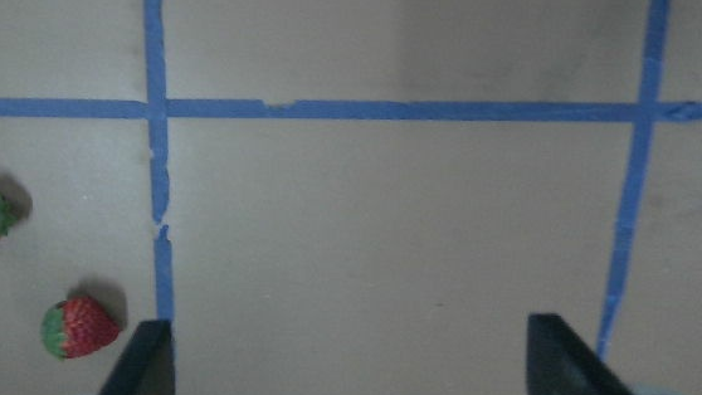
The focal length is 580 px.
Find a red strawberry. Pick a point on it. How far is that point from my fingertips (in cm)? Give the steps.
Where the fingertips would meet: pixel (345, 332), depth ≈ 16.0 cm
Red strawberry: pixel (77, 327), depth ≈ 30.5 cm
Forward = object depth − fingertip depth = 30.5 − 16.0 = 14.5 cm
Right of the fingertips ≈ -12.9 cm
Down from the fingertips ≈ 5.0 cm
Distance = √(forward² + right² + down²) = √(14.5² + (-12.9)² + 5.0²) = 20.0 cm
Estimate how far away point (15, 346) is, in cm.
33.3
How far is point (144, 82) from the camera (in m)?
0.294
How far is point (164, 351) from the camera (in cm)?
13.7
